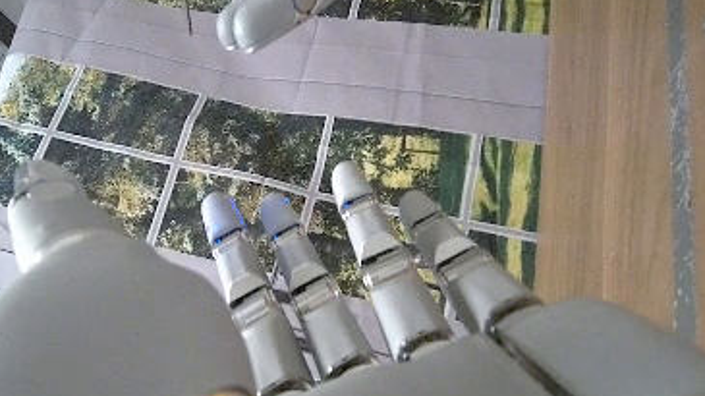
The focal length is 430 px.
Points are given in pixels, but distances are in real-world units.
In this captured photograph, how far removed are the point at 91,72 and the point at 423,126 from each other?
0.511m

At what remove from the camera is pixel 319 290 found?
0.434 ft

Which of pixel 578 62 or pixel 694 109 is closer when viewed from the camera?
pixel 694 109

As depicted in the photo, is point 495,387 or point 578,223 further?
point 578,223

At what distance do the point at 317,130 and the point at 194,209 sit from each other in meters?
0.203

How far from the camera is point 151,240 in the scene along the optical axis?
1.809 feet

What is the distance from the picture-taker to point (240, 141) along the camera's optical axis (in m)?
0.618

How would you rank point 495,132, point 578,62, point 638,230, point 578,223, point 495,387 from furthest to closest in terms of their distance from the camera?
1. point 495,132
2. point 578,62
3. point 578,223
4. point 638,230
5. point 495,387

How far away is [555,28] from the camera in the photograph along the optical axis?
620mm

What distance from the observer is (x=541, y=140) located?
1.986 feet

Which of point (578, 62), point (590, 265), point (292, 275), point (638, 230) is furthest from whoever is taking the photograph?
point (578, 62)

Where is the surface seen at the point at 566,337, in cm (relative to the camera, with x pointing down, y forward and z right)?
(2.2, 7.4, 3.5)

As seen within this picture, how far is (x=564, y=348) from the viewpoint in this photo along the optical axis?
72mm

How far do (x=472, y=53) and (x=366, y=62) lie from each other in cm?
14.7

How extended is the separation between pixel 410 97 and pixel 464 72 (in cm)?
8.1

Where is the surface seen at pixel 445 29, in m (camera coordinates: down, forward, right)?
(-0.216, 0.675, 0.127)

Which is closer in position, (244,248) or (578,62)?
(244,248)

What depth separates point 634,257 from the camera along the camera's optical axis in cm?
33.0

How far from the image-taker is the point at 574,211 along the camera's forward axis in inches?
17.96

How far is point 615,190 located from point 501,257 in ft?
0.623

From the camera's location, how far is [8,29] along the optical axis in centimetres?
140.8

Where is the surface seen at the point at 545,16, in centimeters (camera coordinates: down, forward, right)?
(-22.5, 67.2, 26.2)

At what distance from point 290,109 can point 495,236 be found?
32.8cm
